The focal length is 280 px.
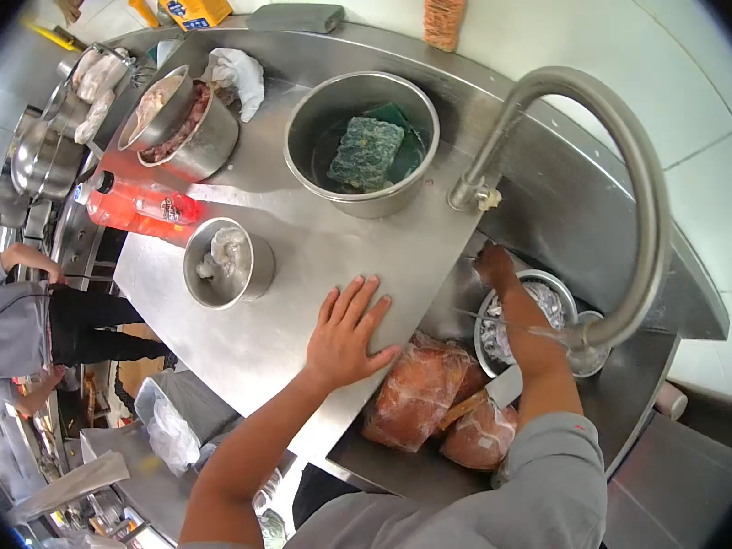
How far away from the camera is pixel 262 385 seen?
1.333 ft

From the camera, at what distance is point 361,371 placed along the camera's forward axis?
36.3cm

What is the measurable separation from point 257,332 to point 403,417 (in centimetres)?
30.4

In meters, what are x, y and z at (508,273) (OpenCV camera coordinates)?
(0.264, -0.002, 0.478)

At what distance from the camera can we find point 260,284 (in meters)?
0.413

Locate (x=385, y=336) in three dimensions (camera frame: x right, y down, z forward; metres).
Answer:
(0.027, 0.086, 0.386)

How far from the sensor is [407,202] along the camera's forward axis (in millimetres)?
395

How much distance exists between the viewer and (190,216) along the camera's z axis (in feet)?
1.329

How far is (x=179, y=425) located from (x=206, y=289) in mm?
828

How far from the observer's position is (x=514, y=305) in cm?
41.6

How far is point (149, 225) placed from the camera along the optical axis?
38.0 centimetres

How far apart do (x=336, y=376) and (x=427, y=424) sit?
250 millimetres

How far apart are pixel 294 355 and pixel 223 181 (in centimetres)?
32.4

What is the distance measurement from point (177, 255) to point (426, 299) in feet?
1.453

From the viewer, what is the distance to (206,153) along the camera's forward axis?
374mm

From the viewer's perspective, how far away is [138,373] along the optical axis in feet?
4.280

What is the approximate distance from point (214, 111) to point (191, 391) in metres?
1.034

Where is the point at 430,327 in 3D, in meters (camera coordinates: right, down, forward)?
(0.161, 0.133, 0.680)
